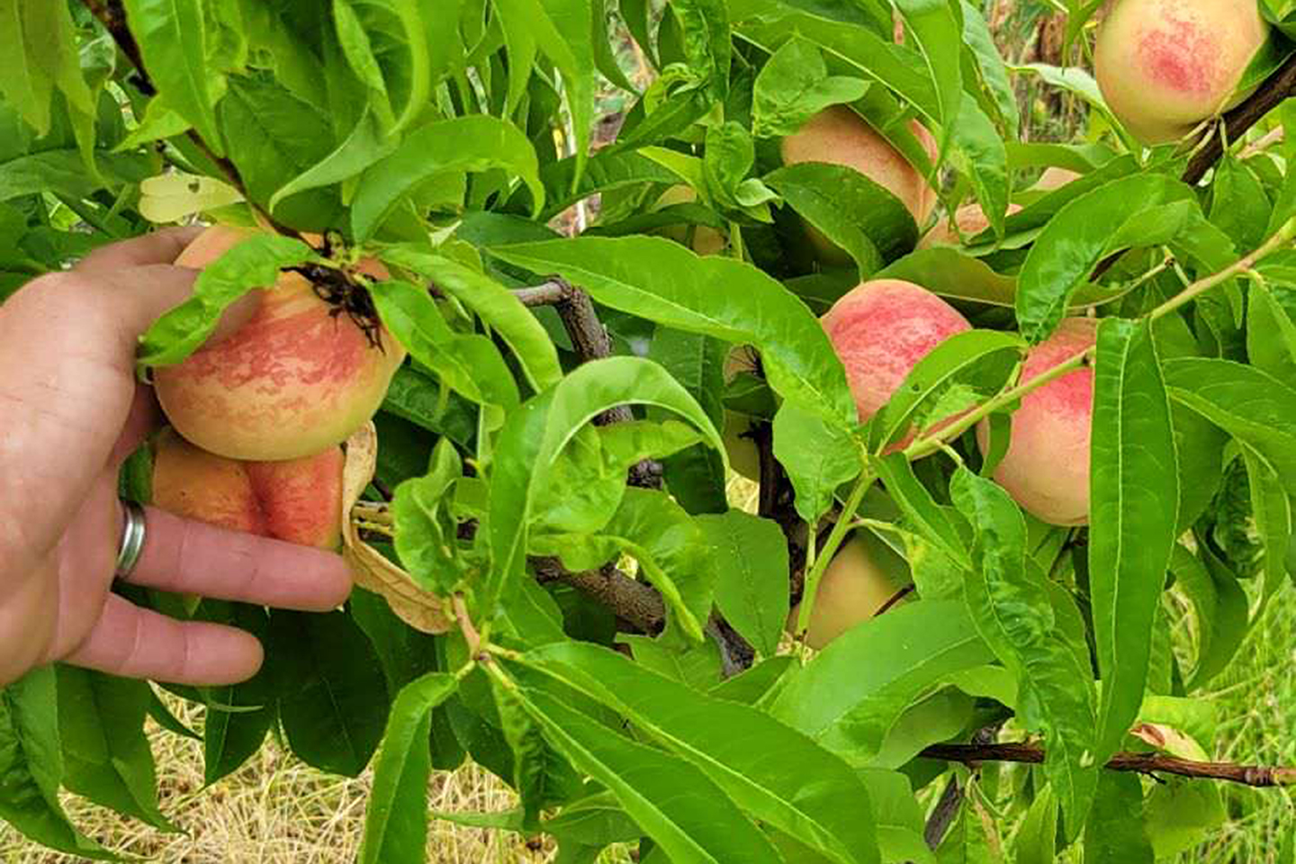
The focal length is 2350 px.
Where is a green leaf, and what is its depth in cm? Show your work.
Location: (1128, 516)
Edges: (1104, 760), (1131, 321)
Span in pixels = sqrt((1131 - 1104)**2 + (760 - 321)**2) = 440 px
Physical span ~ 11.0 cm
Depth = focal length * physical span / span in pixels = 2350 * 11.0 / 440 = 58.8 cm
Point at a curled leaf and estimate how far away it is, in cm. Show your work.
Location: (371, 557)
Edges: (347, 441), (426, 633)
Span in pixels = sqrt((426 - 347)**2 + (633 - 441)**2) = 208 px
Physical span ~ 6.0 cm
Depth = focal length * physical span / span in pixels = 2350 * 6.0 / 208 = 67.8 cm
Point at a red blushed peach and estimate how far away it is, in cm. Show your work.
Location: (277, 372)
Edges: (153, 380), (400, 364)
Span in pixels = sqrt((400 - 153)**2 + (380 - 364)**2) = 248 px
Physical span ~ 6.7 cm
Depth = focal length * physical span / span in pixels = 2350 * 6.7 / 248 = 63.5 cm
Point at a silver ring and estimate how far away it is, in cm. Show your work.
Location: (130, 539)
Edges: (124, 578), (134, 501)
Span in pixels = sqrt((134 - 124)**2 + (578 - 501)**2) = 78 px
Physical span ~ 2.3 cm
Depth = focal length * physical span / span in pixels = 2350 * 2.3 / 78 = 69.3 cm
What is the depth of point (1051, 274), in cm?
63.7
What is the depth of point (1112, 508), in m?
0.587
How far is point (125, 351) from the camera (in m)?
0.638
